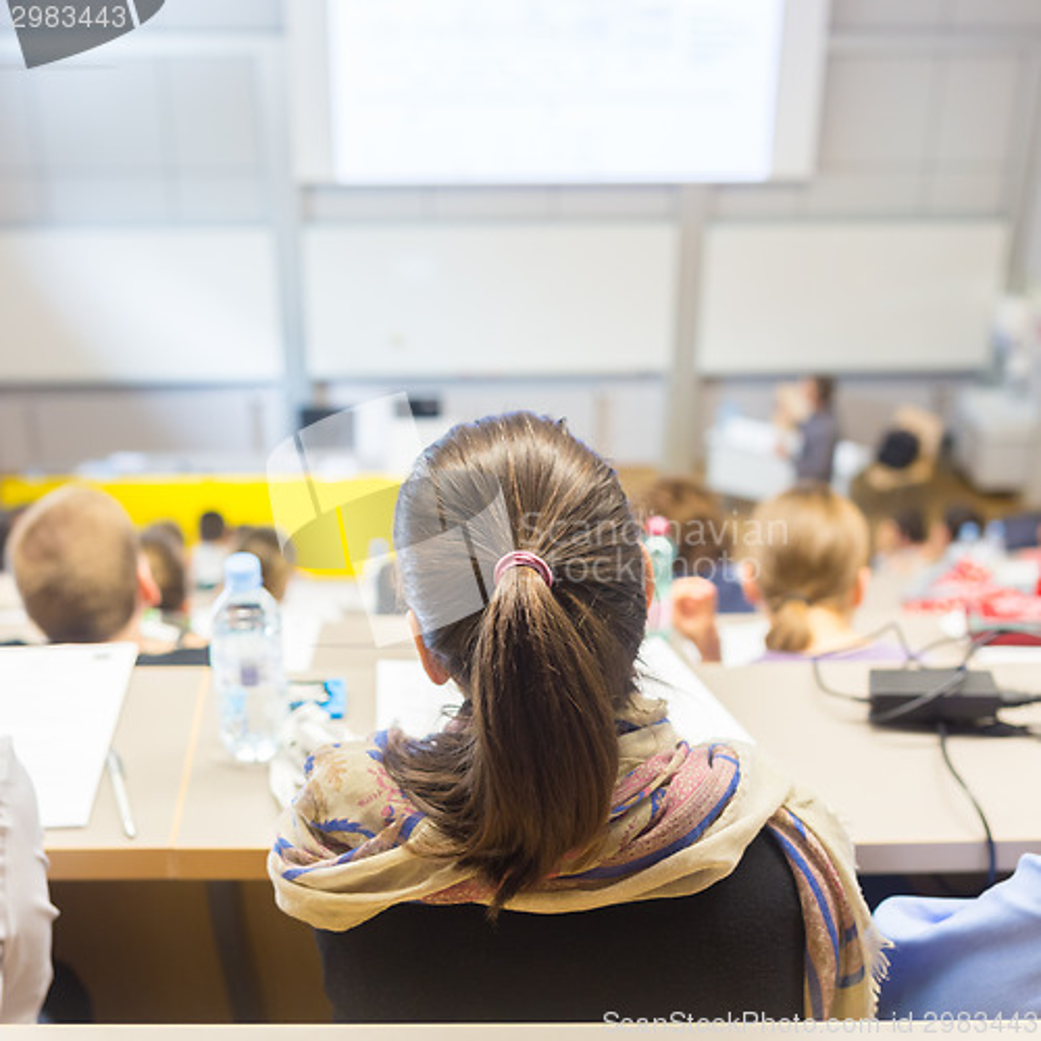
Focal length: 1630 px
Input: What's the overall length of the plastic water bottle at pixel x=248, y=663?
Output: Approximately 0.7 feet
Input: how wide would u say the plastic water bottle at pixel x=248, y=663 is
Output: Approximately 0.2 feet
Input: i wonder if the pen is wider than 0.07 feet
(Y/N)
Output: N
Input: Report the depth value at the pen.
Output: Approximately 4.9 feet
